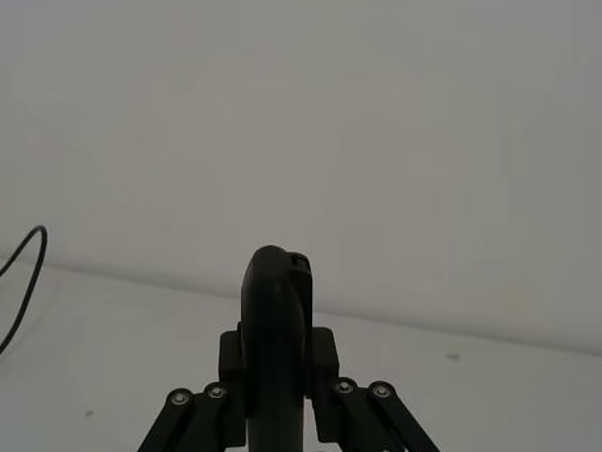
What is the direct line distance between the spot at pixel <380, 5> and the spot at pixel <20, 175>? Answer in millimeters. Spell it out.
three hundred seventy-two millimetres

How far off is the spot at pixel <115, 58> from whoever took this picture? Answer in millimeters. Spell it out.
four hundred thirty-eight millimetres

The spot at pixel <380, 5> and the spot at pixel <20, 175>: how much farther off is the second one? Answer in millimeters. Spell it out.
ninety-seven millimetres

